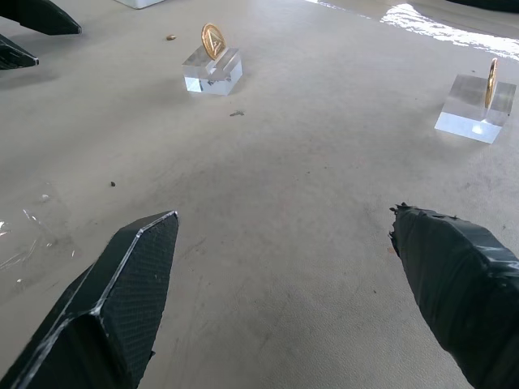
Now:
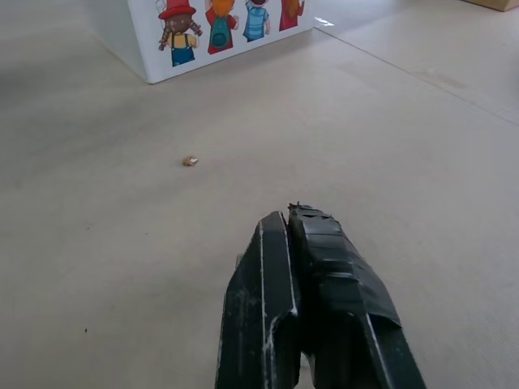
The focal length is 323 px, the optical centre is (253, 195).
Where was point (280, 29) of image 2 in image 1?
out of view
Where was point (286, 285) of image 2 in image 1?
on the gripper
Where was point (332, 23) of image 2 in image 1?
out of view
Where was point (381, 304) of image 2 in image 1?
on the gripper
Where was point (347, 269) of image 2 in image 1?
on the gripper
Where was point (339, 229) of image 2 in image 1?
on the gripper
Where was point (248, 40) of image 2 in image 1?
out of view
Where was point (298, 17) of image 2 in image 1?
out of view
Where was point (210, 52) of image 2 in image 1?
out of view
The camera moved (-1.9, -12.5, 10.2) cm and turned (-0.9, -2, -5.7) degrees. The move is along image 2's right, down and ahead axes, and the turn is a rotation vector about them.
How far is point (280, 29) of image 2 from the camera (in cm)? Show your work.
In image 1: out of view, so can't triangulate
Estimated depth ≈ 29.6 cm
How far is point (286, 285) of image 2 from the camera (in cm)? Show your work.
In image 1: it moves with the camera, so can't triangulate
Estimated depth ≈ 6.3 cm
